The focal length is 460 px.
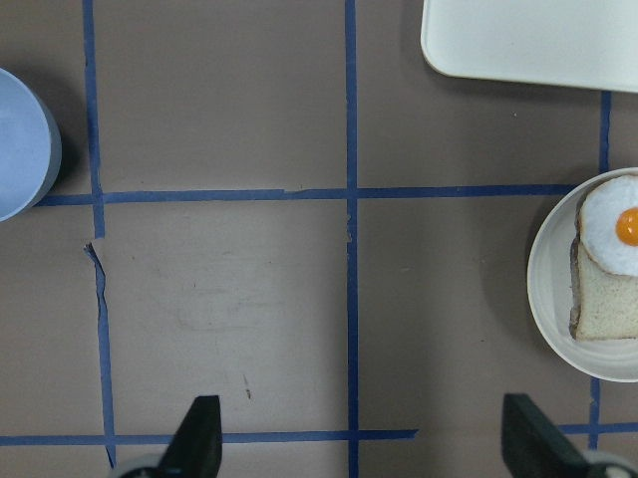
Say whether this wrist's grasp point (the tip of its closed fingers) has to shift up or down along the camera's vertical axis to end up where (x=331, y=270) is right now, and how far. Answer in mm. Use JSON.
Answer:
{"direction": "up", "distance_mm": 27}

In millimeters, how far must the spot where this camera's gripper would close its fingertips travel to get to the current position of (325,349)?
299

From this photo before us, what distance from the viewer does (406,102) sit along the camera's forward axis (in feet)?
1.430

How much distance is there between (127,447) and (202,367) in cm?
11.3

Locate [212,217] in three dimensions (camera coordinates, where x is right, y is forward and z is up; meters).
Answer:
(-0.106, 0.443, 0.020)

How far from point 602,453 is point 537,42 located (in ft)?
1.350

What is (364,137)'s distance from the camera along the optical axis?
17.26 inches

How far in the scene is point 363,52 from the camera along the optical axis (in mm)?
432

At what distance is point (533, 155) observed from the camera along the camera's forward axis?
1.444ft

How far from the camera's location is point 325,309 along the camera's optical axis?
1.481 ft

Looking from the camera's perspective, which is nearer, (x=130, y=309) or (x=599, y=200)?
(x=599, y=200)

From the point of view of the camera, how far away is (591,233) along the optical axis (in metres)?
0.419

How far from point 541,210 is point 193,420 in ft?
1.341

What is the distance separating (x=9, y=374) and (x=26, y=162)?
210mm

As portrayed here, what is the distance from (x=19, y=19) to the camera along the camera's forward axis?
0.427 meters

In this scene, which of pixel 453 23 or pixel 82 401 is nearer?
pixel 453 23

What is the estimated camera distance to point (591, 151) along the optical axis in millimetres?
440

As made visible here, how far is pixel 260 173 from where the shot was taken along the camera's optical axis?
0.440 m

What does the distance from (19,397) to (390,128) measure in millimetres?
451

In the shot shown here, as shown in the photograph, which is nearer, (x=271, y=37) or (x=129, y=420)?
(x=271, y=37)

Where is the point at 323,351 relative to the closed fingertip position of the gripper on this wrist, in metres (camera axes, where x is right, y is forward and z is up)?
(-0.012, 0.294, -0.053)

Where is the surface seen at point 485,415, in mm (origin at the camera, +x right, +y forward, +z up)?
(163, 461, -178)

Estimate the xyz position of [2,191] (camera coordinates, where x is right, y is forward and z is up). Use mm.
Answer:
(-302, 432, 44)

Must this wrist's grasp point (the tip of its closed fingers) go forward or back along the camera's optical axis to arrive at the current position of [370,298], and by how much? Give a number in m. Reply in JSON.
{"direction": "forward", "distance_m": 0.290}

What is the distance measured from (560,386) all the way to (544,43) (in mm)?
334
